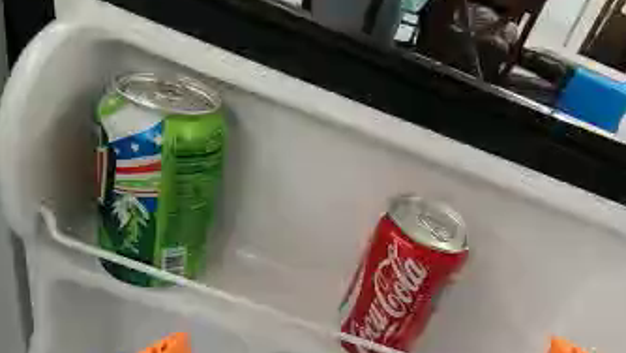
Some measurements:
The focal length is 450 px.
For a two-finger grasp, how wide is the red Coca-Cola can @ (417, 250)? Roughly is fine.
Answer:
0.05 m
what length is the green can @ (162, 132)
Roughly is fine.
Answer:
0.11 m
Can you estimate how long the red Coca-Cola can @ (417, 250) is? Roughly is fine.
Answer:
0.09 m
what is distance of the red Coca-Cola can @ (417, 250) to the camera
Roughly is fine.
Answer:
0.24 m
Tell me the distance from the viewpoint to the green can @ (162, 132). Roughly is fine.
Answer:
0.22 m
